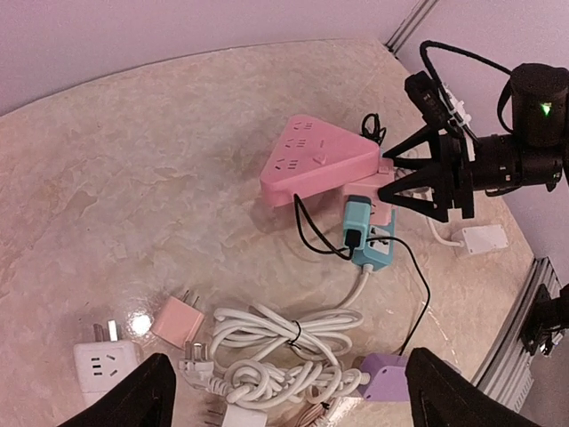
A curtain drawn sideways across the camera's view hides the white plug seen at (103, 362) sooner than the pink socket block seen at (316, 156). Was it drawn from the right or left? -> left
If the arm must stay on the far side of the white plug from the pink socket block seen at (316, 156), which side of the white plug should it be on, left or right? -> left
